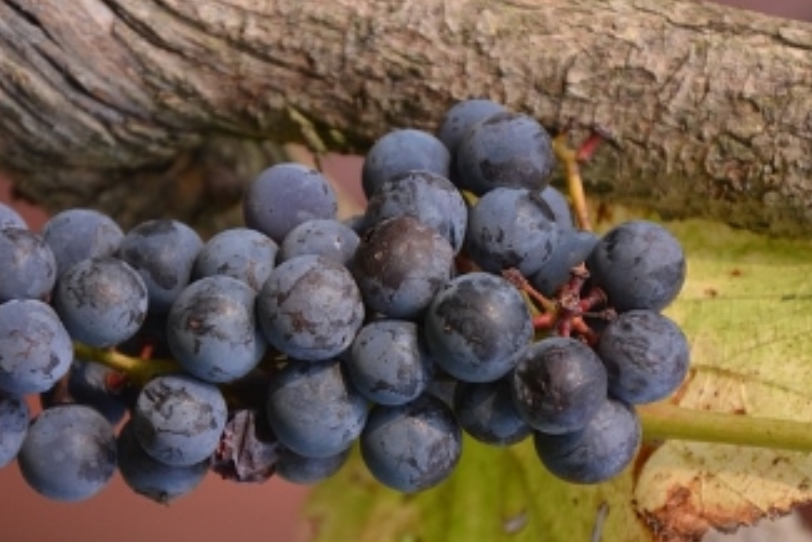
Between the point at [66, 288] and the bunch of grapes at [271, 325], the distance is 2.9 cm.
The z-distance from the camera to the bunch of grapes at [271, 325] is 28.4 cm.
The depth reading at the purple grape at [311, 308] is 28.1 cm.
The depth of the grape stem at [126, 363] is 29.5 cm.
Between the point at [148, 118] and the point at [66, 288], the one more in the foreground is the point at [66, 288].
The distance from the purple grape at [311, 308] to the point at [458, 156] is 4.2 cm.
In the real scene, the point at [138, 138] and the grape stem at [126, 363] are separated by 5.9 cm, point to point.
